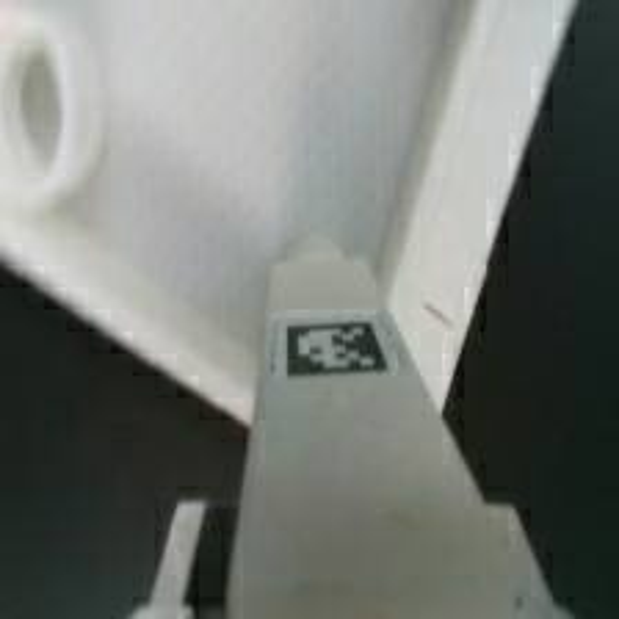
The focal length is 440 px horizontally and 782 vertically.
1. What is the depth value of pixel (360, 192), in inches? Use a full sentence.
As far as I can tell, pixel (360, 192) is 6.7 inches from the camera.
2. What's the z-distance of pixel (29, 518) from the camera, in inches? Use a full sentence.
The depth at pixel (29, 518) is 7.1 inches.
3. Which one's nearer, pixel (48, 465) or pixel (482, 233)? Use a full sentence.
Between pixel (482, 233) and pixel (48, 465), the nearer to the camera turns out to be pixel (482, 233).
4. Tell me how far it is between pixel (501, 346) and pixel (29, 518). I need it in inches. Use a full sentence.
The segment joining pixel (501, 346) and pixel (29, 518) has a length of 7.9 inches.
